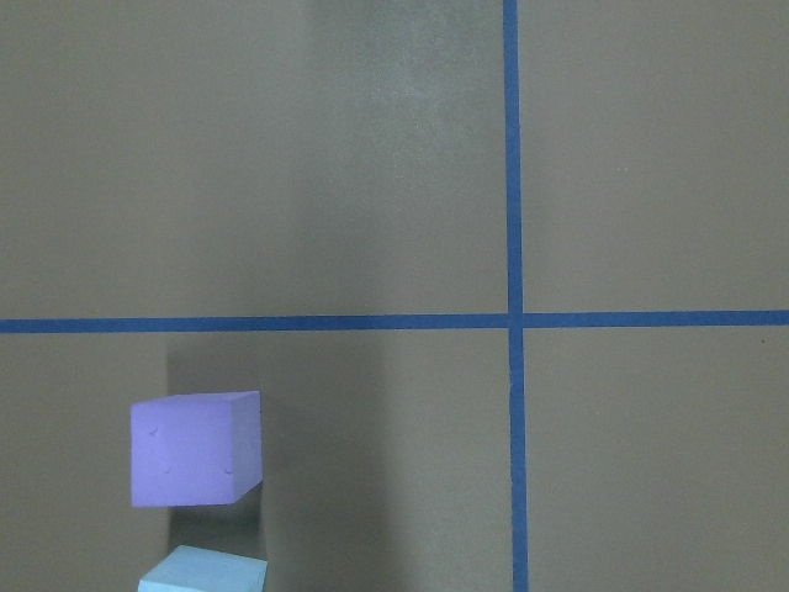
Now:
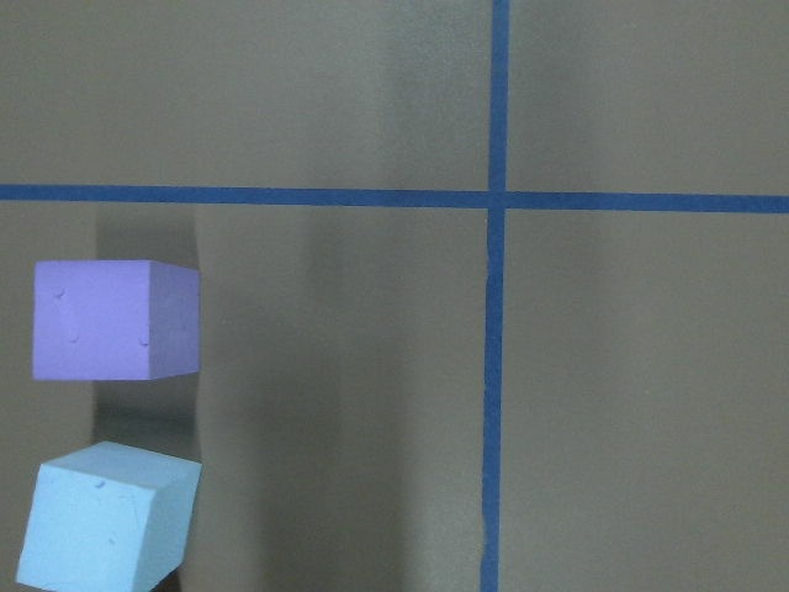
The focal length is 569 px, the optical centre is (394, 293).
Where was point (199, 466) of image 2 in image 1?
[265, 564]
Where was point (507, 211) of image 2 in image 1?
[524, 330]
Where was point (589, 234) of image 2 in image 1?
[596, 349]
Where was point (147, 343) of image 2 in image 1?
[231, 471]
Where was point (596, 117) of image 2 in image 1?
[596, 248]
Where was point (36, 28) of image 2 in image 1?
[106, 181]
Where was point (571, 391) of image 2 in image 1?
[587, 485]
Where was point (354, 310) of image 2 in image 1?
[397, 420]
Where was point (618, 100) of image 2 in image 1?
[614, 233]
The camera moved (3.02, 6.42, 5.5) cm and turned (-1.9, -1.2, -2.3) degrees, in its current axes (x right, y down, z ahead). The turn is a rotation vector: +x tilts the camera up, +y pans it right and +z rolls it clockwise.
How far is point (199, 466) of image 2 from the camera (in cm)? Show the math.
Same point in image 1: (265, 564)
Lens distortion: small
Corrected for the turn = (265, 564) rotated by (1.9, 1.2, 2.3) degrees = (269, 535)
Shift in x = 269 - 199 = 70 px
Pixels from centre = 269 - 394 = -125 px
Depth = (focal length × move right - pixels from centre × move ahead) / shift = (569 × 3.02 - (-125) × 5.5) / 70 = (1718.38 - (-687.5)) / 70 = 2405.88 / 70 = 34.4 cm
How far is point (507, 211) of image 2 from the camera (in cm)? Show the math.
Same point in image 1: (524, 330)
Lens distortion: small
Corrected for the turn = (524, 330) rotated by (1.9, 1.2, 2.3) degrees = (535, 317)
Shift in y = 317 - 211 = 106 px
Pixels from centre = 317 - 293 = 24 px
Depth = (focal length × move down - pixels from centre × move ahead) / shift = (569 × 6.42 - 24 × 5.5) / 106 = (3652.98 - 132) / 106 = 3520.98 / 106 = 33.2 cm
